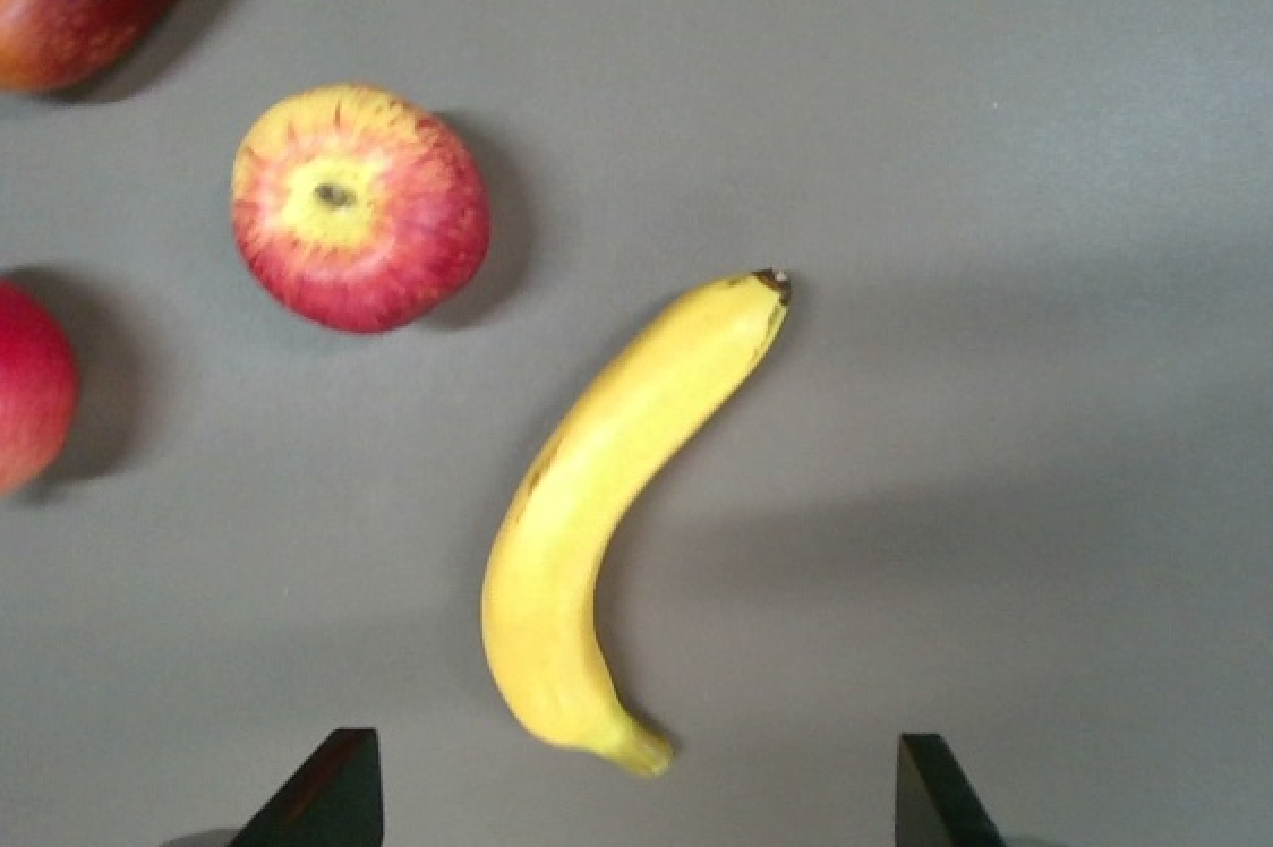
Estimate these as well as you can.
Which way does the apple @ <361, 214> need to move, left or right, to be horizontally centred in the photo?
Right.
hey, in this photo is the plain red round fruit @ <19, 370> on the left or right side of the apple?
Left.
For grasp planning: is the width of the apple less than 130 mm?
Yes.
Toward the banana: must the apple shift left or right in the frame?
Right.
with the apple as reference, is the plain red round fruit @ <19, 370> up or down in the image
Down.
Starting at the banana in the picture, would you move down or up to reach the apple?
Up.
